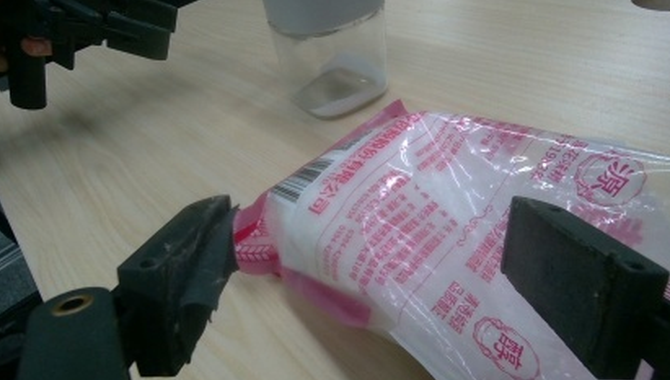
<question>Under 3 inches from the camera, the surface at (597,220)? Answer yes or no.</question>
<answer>no</answer>
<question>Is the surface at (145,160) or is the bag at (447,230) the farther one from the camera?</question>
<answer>the surface at (145,160)</answer>
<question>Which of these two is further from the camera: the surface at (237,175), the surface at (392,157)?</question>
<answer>the surface at (237,175)</answer>
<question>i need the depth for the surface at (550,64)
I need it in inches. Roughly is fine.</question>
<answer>about 11 inches</answer>
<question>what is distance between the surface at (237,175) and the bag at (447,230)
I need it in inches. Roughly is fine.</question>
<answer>about 6 inches</answer>
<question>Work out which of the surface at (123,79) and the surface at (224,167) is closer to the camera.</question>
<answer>the surface at (224,167)</answer>
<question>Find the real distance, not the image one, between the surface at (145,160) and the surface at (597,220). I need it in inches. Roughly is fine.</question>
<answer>about 11 inches</answer>
